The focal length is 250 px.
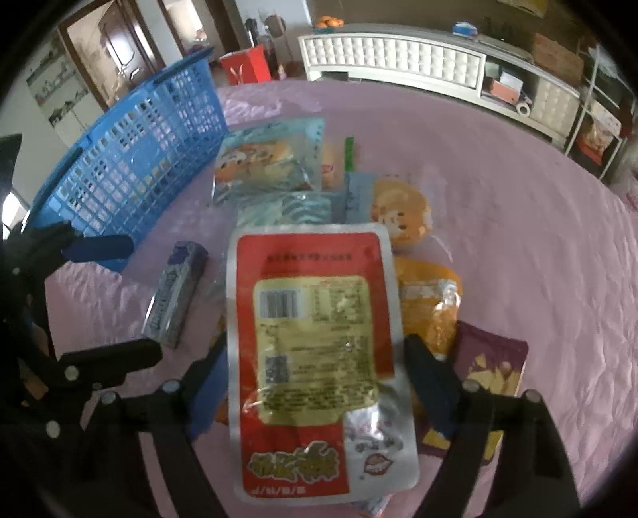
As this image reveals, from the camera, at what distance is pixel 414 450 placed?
0.083 metres

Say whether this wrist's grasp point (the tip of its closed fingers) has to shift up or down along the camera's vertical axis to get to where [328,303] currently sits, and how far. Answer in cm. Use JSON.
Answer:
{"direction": "up", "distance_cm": 2.2}

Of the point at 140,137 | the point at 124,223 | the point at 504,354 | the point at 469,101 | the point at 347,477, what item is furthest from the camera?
the point at 469,101

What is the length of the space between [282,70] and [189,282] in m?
2.040

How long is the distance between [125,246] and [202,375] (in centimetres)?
12.5

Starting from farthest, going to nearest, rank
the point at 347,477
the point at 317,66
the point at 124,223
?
the point at 317,66
the point at 124,223
the point at 347,477

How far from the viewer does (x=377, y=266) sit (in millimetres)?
118

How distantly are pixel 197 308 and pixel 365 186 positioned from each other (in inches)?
5.66

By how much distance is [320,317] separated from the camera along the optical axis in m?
0.109

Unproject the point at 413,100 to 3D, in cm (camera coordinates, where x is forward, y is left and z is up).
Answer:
(24.1, -11.9, 21.9)

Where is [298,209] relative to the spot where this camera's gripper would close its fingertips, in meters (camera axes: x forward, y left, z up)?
(0.011, 0.014, 0.073)

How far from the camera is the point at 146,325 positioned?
13.9 centimetres

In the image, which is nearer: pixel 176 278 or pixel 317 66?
pixel 176 278

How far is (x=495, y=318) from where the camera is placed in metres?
0.119

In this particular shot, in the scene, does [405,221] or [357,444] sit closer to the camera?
[357,444]

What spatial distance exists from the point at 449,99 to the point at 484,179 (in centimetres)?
134.9

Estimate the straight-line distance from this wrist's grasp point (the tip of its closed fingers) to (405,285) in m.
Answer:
0.056

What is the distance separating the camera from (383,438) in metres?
0.087

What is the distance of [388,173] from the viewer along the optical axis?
0.183m

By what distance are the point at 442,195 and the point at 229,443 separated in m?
0.225

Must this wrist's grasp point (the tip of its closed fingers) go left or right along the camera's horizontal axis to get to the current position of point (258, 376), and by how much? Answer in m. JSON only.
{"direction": "left", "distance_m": 0.029}

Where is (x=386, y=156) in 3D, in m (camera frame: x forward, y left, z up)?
(0.194, -0.059, 0.102)

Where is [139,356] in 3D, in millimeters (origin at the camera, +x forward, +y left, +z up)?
(81, 80, -38)

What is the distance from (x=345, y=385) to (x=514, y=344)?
0.104 m

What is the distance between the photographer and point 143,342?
8.5 cm

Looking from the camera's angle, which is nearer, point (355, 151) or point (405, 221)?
point (405, 221)

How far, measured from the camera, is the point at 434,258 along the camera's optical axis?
0.144 metres
